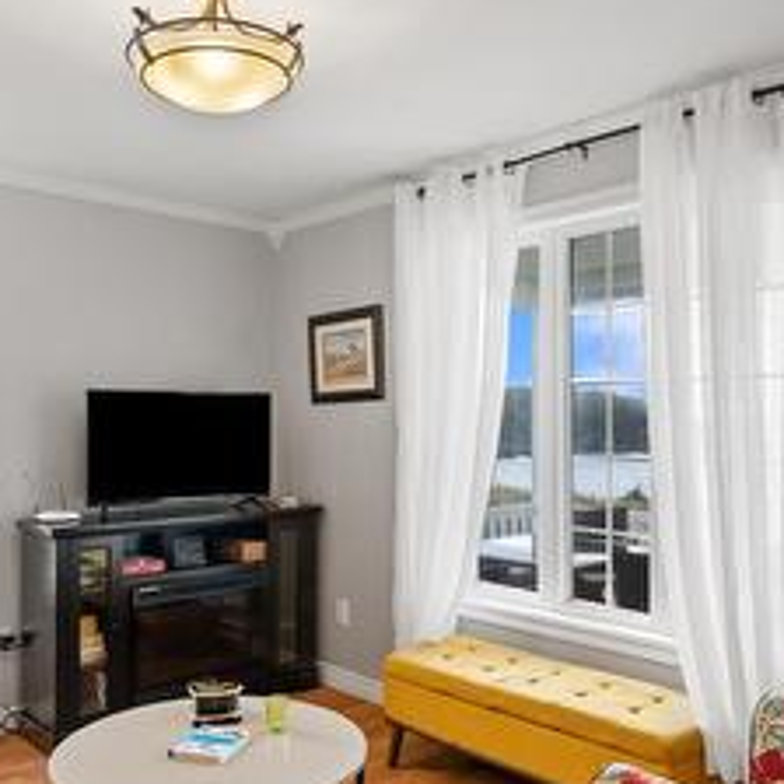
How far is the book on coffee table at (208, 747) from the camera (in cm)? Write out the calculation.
Opposite edges: (170, 745), (247, 745)
True span ≈ 19.9 cm
Span in the image = 247 - 170 = 77 px
Focal length ≈ 880 px
Depth = focal length × true span / span in the image = 880 × 19.9 / 77 = 227.4 cm
